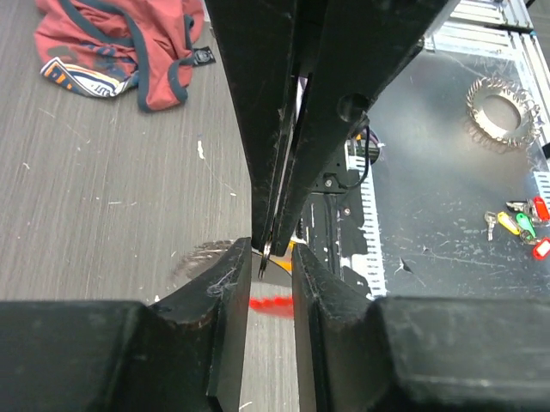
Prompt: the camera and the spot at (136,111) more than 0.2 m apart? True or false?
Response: true

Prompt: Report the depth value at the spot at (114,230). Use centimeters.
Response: about 46.8 cm

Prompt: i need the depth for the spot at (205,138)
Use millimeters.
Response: about 544 mm

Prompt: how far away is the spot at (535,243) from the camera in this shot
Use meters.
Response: about 0.576 m

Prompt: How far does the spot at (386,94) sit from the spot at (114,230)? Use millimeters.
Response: about 532 mm

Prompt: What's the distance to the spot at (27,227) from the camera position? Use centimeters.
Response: about 44.9 cm

